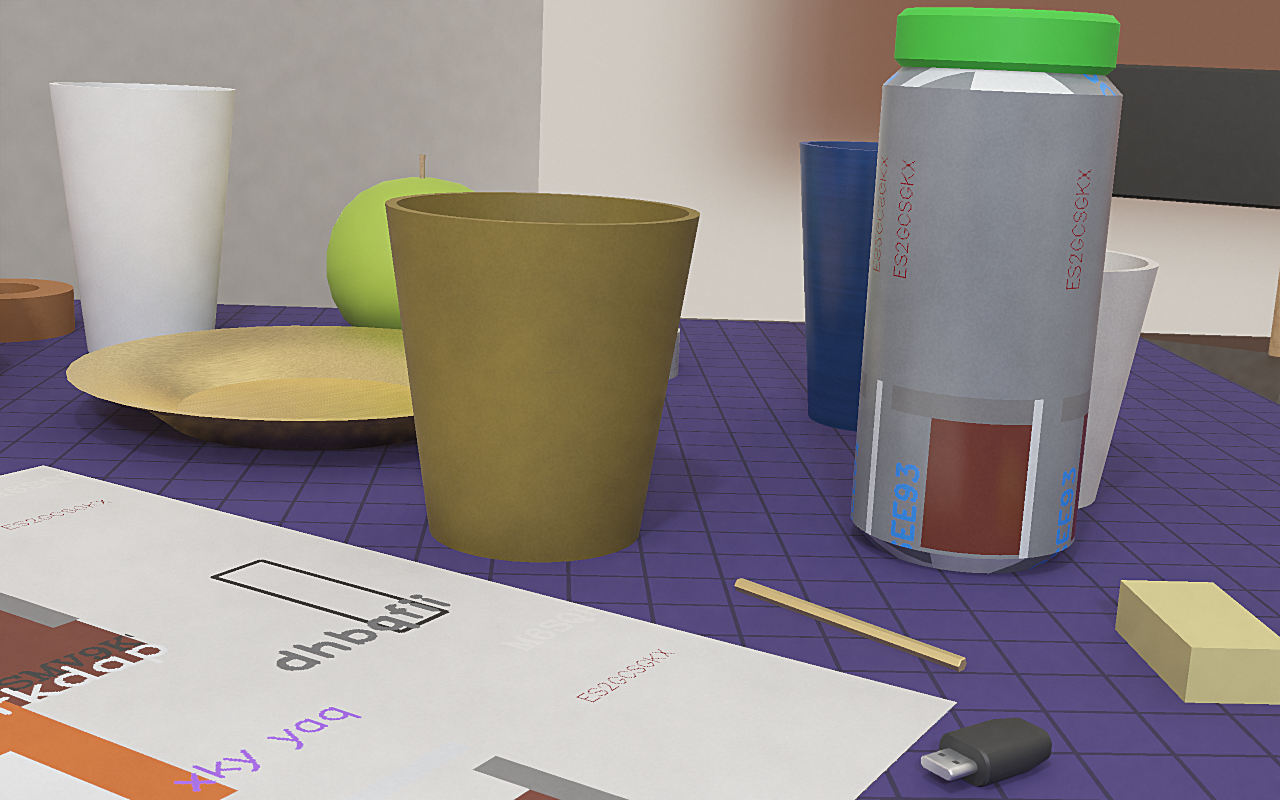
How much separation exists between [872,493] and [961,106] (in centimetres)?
10.7

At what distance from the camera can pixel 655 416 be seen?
415 millimetres

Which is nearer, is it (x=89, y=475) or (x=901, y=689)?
(x=901, y=689)

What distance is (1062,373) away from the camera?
399 millimetres

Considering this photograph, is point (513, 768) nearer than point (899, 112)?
Yes

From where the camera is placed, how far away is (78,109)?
608mm

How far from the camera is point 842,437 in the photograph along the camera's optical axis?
55.7 centimetres

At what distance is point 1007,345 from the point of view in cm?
39.3

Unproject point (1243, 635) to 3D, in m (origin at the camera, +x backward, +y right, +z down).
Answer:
(-0.338, 0.133, 0.052)

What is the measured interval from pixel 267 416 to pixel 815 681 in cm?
26.7

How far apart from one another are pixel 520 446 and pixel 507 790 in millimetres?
129

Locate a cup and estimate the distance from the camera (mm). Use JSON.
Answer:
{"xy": [144, 203], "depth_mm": 617}

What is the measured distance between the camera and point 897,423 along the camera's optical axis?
1.341 feet

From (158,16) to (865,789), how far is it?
3.862 metres

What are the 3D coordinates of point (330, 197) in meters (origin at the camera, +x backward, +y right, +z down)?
(-4.501, -0.910, -0.596)

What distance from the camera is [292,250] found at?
4.379 m

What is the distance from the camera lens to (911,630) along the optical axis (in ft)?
1.208

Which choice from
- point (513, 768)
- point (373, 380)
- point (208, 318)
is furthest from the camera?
point (208, 318)
